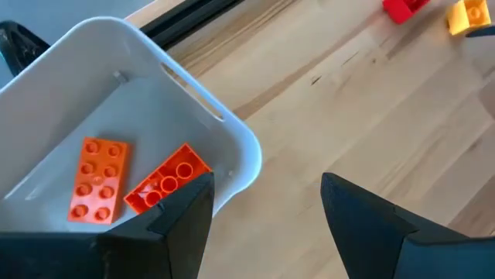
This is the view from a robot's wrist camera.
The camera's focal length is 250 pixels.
Q1. If the photo were flipped upside down, which of the orange block at (x=104, y=160) or the yellow-orange block at (x=468, y=15) would end up nearer the bottom edge?
A1. the yellow-orange block

Q2. From the camera's perspective, is 'to the right of the yellow-orange block at (x=468, y=15)' a wrong description of where the orange block at (x=104, y=160) is?
A2. yes

Q3. If someone pokes the right side of the orange block at (x=104, y=160) from the camera's perspective, does it slide closer or farther with respect to the yellow-orange block at (x=468, y=15)?
A3. farther

